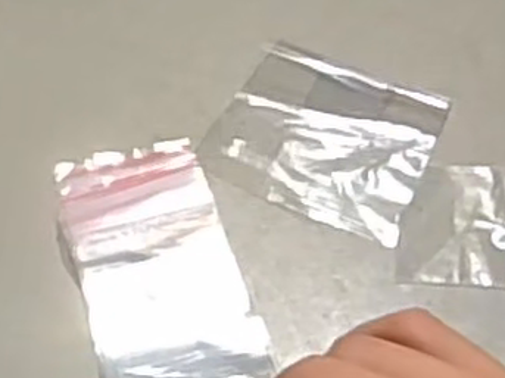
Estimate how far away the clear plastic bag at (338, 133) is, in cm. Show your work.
Edges: (228, 104), (421, 180)
True span ≈ 9.0 cm
Span in pixels = √((421 − 228)² + (180 − 104)²) = 207 px
Focal length ≈ 990 px
Distance = focal length × true span ÷ span in pixels = 990 × 9.0 ÷ 207 = 43.0 cm
